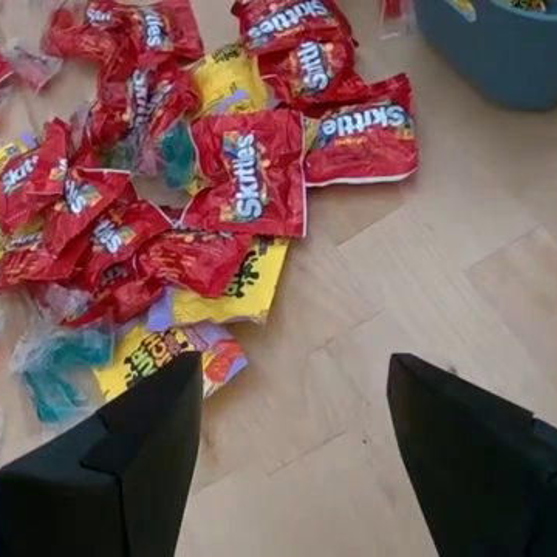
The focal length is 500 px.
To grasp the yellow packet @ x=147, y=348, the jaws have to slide left.
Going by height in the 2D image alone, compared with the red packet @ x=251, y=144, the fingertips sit lower.
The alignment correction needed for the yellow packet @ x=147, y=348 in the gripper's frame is 70mm left and 78mm down.
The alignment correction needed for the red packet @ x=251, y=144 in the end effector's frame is 12mm left and 28mm up.
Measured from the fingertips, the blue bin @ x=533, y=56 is 219mm away.
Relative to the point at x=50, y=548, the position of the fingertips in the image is higher.
